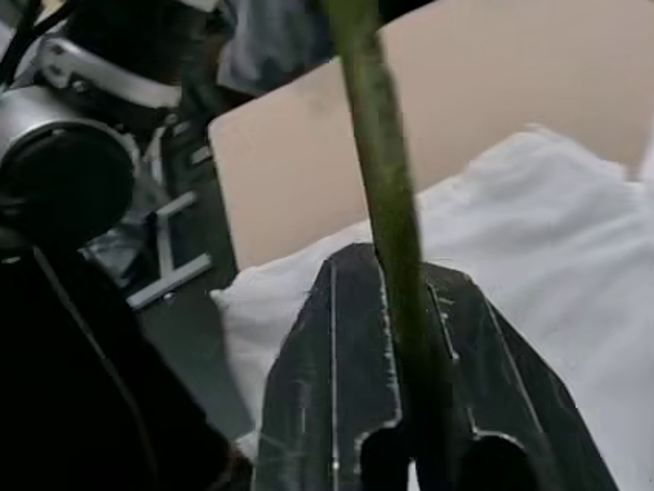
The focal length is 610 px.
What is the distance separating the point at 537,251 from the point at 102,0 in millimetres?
245

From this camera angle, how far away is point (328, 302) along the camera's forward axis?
0.072 meters

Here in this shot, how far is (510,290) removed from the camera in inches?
12.27

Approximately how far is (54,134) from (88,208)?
40 mm

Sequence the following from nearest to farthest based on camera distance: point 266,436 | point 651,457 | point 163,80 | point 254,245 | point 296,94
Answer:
point 266,436
point 651,457
point 163,80
point 254,245
point 296,94

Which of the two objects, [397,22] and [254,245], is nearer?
[254,245]

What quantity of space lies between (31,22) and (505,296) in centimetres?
26.8

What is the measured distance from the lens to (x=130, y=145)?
297 millimetres

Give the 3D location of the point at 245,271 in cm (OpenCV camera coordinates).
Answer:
(-5.7, 1.8, 42.9)

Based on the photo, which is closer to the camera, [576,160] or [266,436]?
[266,436]

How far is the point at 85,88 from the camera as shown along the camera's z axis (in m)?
0.283

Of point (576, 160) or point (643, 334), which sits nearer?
point (643, 334)

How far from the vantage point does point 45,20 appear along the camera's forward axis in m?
0.287

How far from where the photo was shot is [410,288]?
72 millimetres

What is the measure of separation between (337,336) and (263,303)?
1.074 feet

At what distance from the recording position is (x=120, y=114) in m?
0.292

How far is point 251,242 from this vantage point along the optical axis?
0.460 meters

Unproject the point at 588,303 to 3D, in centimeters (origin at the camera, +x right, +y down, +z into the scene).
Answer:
(12.3, 2.7, 28.2)

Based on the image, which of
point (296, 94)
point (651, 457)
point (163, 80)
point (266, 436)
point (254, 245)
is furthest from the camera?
point (296, 94)

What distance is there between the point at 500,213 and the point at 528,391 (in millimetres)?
305

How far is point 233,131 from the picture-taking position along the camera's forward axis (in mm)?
631

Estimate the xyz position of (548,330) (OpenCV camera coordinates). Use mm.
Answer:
(104, 40, 283)
